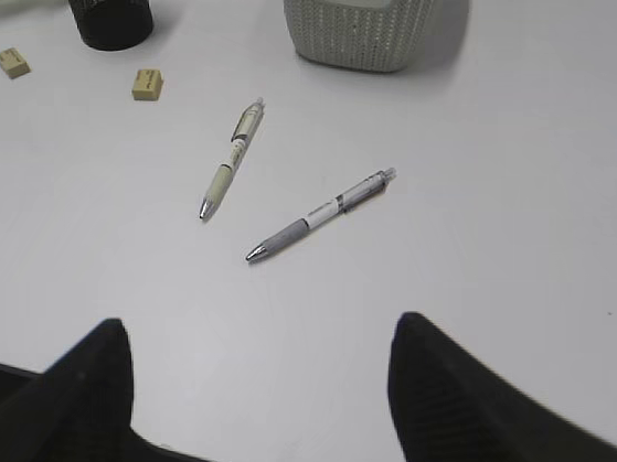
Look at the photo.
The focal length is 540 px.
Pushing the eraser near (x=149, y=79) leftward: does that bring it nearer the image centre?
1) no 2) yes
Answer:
1) no
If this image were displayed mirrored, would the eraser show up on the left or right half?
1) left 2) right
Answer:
2) right
